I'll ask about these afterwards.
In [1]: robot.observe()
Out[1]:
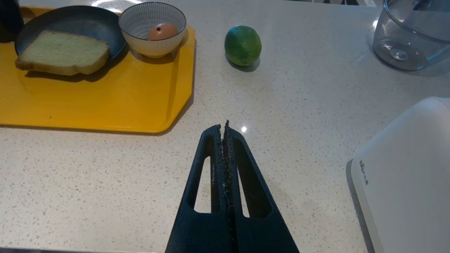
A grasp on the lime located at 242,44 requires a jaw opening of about 7 cm.
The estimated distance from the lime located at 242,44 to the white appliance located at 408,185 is 32 cm.
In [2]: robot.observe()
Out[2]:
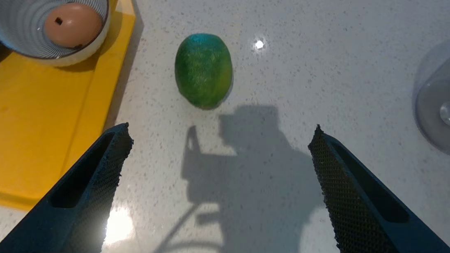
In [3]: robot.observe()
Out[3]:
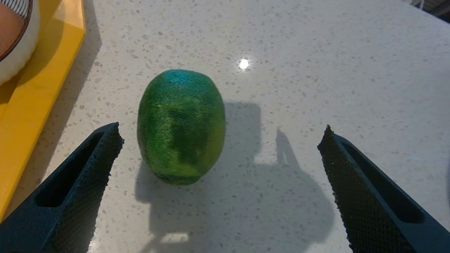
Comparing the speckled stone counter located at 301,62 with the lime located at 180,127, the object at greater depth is the speckled stone counter.
